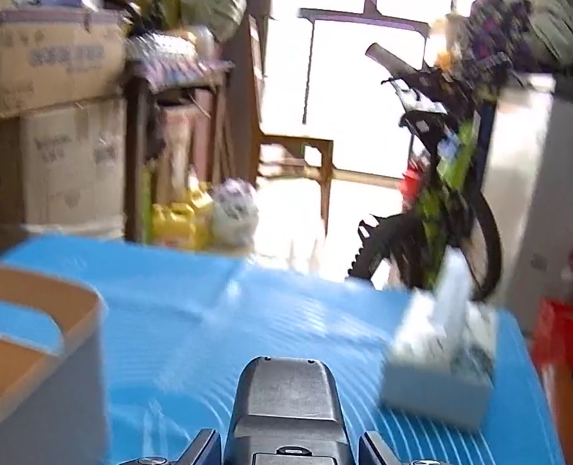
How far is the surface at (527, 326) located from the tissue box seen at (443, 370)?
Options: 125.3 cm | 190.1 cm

125.3 cm

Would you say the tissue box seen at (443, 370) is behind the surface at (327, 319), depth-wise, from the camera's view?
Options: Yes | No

No

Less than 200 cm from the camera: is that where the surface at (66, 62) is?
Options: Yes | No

Yes

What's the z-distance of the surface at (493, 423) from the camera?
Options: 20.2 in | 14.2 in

14.2 in

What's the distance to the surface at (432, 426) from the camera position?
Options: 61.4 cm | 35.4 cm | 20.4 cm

35.4 cm

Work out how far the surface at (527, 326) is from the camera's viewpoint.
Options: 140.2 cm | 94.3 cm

140.2 cm

